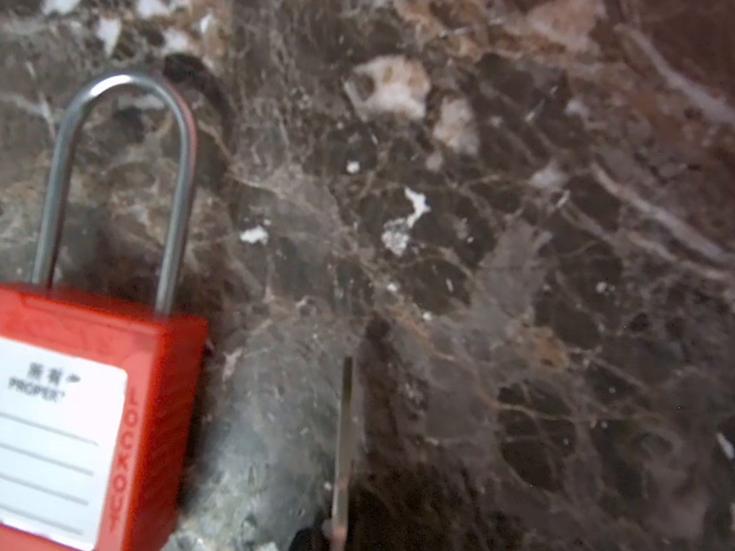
In the camera image, which side of the hand is the steel shackle on: right or left? Return JSON. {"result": "left"}
Please indicate whether the gripper jaws are to the right or left of the red short-shackled padlock in the image. Return JSON. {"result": "right"}
